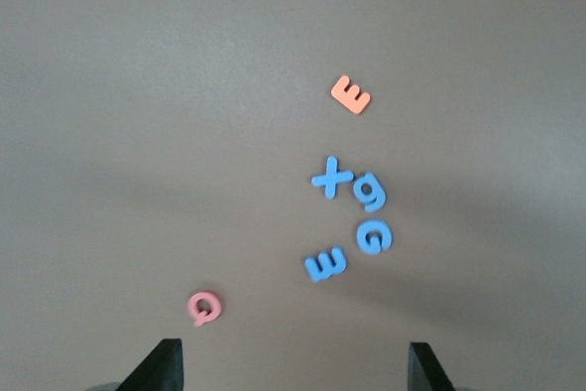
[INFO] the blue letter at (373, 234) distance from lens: 37 cm
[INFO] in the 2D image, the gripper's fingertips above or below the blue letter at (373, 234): below
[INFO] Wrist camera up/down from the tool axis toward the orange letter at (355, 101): up
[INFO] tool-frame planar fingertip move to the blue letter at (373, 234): 6 cm right, then 3 cm up
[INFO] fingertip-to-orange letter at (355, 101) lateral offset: 4 cm right
